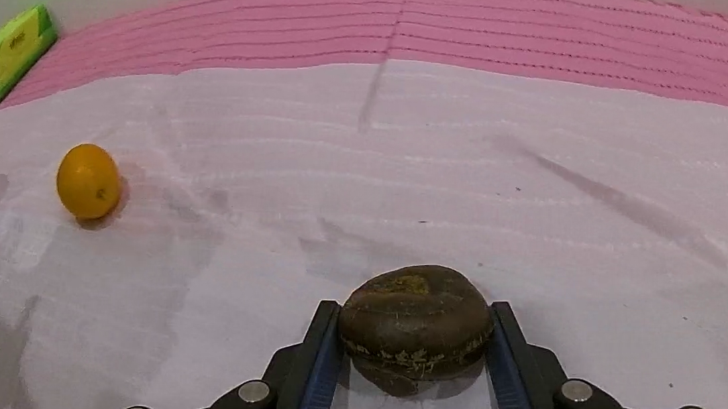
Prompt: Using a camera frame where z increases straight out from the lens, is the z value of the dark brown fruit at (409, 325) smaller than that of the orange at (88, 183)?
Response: yes

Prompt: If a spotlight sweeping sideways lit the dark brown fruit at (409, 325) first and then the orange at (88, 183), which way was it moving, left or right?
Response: left

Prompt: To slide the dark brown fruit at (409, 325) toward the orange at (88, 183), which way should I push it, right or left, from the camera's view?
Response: left

